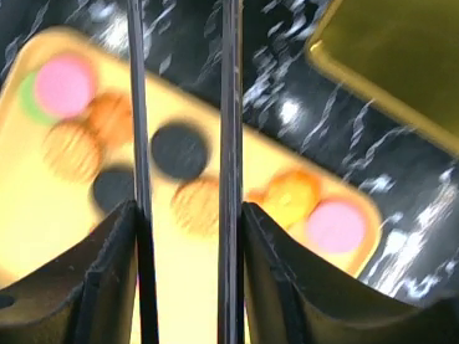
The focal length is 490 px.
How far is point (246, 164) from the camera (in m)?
0.373
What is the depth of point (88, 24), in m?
0.372
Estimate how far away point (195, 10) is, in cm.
35.9
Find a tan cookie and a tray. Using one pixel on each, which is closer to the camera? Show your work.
Tan cookie: pixel (74, 152), depth ≈ 37.6 cm
Tray: pixel (453, 25), depth ≈ 33.7 cm
Compare the depths: 33.7 < 37.6
Answer: tray
